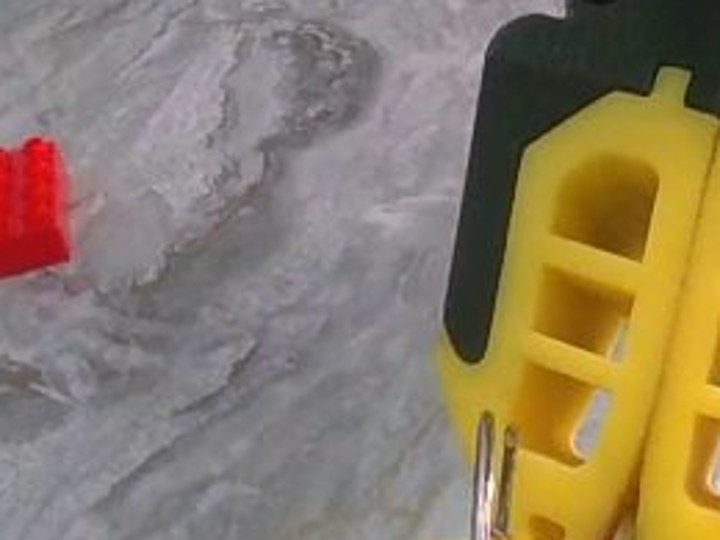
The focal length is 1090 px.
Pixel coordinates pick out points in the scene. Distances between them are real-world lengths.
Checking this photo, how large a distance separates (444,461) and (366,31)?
280 millimetres

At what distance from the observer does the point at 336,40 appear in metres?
0.546

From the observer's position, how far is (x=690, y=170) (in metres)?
0.109

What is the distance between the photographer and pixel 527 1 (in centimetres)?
55.0

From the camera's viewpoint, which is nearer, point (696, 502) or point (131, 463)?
point (696, 502)

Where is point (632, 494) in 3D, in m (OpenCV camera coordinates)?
(0.030, 0.024, 0.118)

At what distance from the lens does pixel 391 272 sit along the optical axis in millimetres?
406

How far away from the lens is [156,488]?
34.6 cm

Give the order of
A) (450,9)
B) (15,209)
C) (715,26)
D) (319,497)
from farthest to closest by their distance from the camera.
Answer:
(450,9), (15,209), (319,497), (715,26)

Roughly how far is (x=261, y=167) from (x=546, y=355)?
0.361 meters

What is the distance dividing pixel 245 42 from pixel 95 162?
110mm

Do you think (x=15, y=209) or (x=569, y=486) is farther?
(x=15, y=209)

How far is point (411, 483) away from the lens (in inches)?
13.06

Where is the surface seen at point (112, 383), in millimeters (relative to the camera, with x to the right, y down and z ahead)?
(-84, 38, 384)

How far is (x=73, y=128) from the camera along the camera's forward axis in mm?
518

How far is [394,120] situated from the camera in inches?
18.98

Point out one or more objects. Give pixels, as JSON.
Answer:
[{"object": "thin wire keyring", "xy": [491, 510]}]
